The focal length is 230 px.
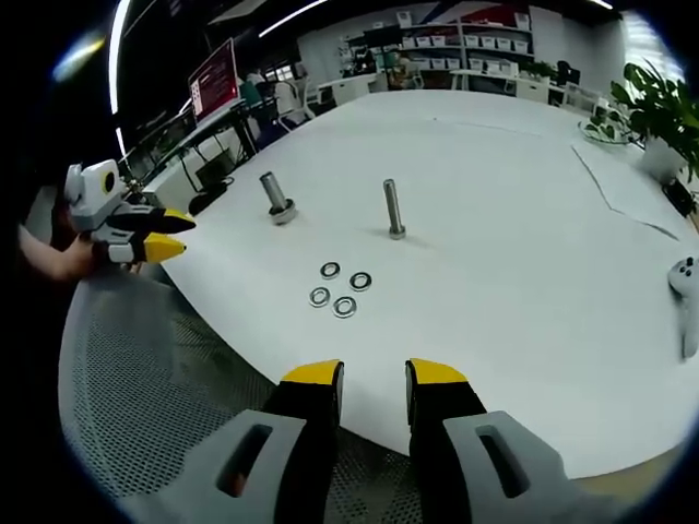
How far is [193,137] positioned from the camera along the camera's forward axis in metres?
0.442

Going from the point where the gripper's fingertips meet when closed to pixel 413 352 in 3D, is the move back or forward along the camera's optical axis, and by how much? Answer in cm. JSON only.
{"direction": "forward", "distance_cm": 2.1}

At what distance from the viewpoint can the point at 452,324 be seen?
0.155m

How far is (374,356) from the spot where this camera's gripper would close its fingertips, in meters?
0.028

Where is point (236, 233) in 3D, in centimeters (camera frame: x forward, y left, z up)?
(30.9, 19.5, 4.2)

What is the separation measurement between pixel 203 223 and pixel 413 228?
0.404 metres

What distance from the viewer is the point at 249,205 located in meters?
0.359

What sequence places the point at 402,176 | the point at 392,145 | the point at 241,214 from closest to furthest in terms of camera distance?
the point at 402,176, the point at 241,214, the point at 392,145

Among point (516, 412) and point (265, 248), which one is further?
point (265, 248)

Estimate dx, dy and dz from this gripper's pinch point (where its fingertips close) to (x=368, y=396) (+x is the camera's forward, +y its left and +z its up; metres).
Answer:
(0.006, 0.009, -0.034)

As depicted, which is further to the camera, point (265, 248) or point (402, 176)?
point (402, 176)

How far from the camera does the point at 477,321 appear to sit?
152 mm

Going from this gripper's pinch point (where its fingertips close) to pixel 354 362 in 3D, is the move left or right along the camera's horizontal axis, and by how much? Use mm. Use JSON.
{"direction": "left", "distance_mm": 19}

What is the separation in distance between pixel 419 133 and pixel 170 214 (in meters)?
0.455

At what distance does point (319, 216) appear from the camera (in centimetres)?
27.9

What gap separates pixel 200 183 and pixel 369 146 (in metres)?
2.141

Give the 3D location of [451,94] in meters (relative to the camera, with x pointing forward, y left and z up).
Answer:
(0.715, -0.352, 0.683)

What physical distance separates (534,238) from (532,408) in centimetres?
16.0

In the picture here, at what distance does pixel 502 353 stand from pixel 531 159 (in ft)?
1.088

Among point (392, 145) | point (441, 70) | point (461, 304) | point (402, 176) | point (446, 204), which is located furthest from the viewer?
point (441, 70)

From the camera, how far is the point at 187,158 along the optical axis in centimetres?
151.2

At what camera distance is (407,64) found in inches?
120.16

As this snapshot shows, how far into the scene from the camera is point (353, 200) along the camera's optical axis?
28.7cm

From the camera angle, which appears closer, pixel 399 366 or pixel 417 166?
pixel 399 366

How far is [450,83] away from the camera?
3586mm

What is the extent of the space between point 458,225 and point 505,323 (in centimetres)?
11.2

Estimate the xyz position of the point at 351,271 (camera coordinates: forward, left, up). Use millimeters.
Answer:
(210, 13, -9)
